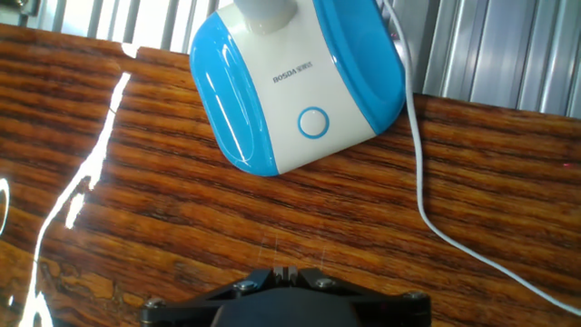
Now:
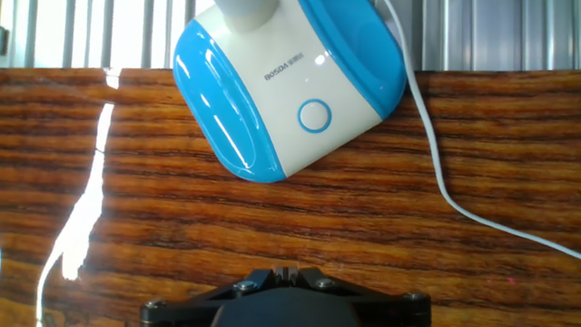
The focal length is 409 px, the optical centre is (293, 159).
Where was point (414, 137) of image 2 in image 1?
[403, 155]
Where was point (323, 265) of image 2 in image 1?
[300, 259]
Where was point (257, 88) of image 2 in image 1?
[264, 88]
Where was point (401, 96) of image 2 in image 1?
[397, 115]
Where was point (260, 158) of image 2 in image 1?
[257, 153]
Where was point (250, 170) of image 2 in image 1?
[247, 162]
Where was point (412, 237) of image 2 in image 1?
[386, 246]
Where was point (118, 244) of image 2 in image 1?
[116, 210]
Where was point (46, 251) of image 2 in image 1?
[50, 205]
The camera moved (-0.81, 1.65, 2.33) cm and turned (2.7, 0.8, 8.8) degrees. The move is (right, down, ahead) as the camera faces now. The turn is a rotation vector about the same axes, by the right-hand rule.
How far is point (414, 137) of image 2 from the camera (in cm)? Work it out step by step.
Same point in image 1: (403, 155)
Lens distortion: small
Corrected for the turn = (403, 155) rotated by (-2.7, -0.8, -8.8) degrees = (396, 158)
Disparity in y = 158 - 137 = 21 px
Pixels from centre = 158 - 159 = -1 px
Depth = (focal length * move down - pixels from centre * move ahead) / disparity = (409 * 1.65 - (-1) * 2.33) / 21 = (674.85 - (-2.33)) / 21 = 677.18 / 21 = 32.2 cm
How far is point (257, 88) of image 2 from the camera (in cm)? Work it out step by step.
Same point in image 1: (264, 88)
Lens distortion: small
Corrected for the turn = (264, 88) rotated by (-2.7, -0.8, -8.8) degrees = (249, 113)
Disparity in y = 113 - 88 = 25 px
Pixels from centre = 113 - 159 = -46 px
Depth = (focal length * move down - pixels from centre * move ahead) / disparity = (409 * 1.65 - (-46) * 2.33) / 25 = (674.85 - (-107.18)) / 25 = 782.03 / 25 = 31.3 cm
